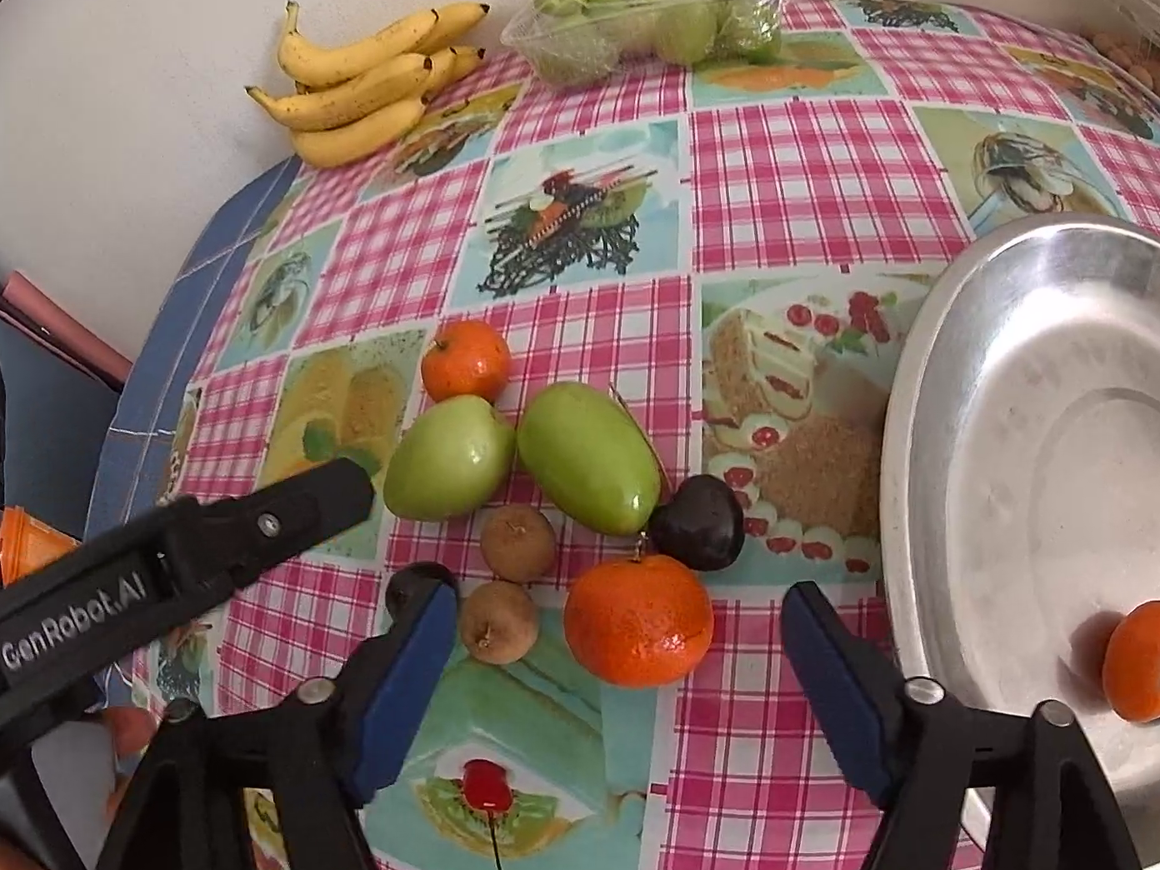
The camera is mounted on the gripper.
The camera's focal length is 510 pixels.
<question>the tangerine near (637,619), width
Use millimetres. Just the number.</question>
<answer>39</answer>
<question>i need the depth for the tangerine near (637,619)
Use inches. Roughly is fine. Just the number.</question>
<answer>5</answer>
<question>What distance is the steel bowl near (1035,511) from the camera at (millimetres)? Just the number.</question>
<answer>125</answer>
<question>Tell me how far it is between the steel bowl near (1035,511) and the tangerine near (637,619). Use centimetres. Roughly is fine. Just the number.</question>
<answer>13</answer>
